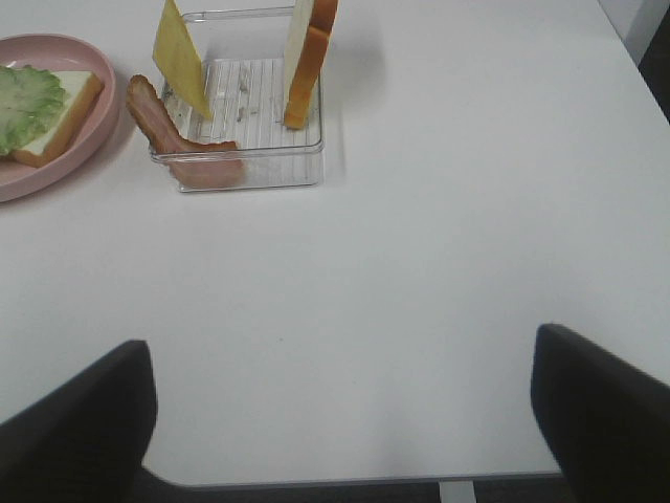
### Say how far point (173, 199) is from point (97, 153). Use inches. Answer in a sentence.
A string stretched from point (173, 199) to point (97, 153) would measure 3.7 inches.

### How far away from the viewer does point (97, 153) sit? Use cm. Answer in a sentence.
From the viewpoint of this photo, point (97, 153) is 46.8 centimetres away.

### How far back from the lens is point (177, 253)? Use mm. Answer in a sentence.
In this image, the depth of point (177, 253) is roughly 404 millimetres.

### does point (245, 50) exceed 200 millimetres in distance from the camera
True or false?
true

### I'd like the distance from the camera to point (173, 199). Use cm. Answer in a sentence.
Point (173, 199) sits 43.5 centimetres from the camera.

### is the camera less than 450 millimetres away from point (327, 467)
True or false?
true

